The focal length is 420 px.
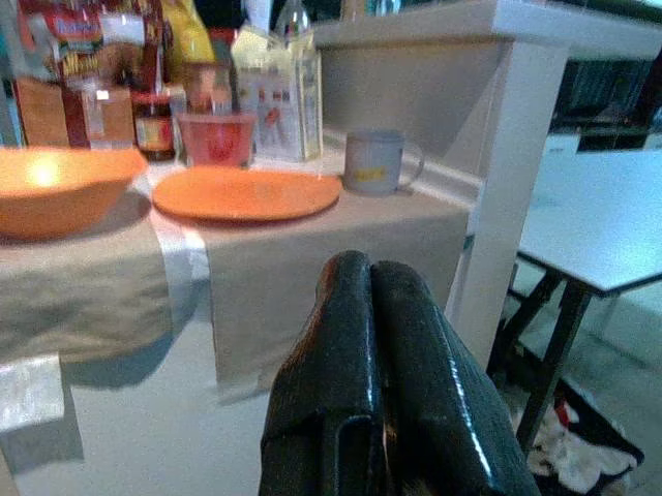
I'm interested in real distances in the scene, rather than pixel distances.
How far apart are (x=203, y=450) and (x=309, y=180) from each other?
0.365 metres

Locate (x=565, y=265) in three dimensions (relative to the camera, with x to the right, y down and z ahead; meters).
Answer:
(0.330, 0.025, 0.597)

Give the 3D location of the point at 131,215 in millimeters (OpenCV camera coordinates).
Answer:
(-209, -33, 434)

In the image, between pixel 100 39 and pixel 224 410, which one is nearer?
pixel 224 410

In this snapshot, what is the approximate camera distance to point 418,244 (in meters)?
0.496

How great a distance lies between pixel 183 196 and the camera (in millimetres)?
475

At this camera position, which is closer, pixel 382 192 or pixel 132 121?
pixel 382 192

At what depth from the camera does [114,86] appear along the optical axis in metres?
0.680

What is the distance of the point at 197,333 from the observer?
1.419ft

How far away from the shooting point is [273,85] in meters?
0.723

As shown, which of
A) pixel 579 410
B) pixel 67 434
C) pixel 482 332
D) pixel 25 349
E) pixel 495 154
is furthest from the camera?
pixel 579 410

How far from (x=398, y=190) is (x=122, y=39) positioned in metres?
0.491

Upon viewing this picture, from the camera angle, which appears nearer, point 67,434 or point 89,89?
point 67,434

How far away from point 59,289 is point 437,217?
1.264ft

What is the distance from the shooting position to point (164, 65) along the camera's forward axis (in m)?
0.715

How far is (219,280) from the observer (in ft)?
1.317

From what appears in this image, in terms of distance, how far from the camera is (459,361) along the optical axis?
6.4cm

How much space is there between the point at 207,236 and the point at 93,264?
0.099m

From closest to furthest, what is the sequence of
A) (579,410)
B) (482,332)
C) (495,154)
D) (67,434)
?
(67,434) < (495,154) < (482,332) < (579,410)

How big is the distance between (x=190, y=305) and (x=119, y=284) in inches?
2.73

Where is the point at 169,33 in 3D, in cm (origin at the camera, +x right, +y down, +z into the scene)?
(-27.2, -35.4, 69.0)

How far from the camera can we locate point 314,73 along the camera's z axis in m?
0.708

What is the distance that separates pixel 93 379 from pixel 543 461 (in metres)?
0.902
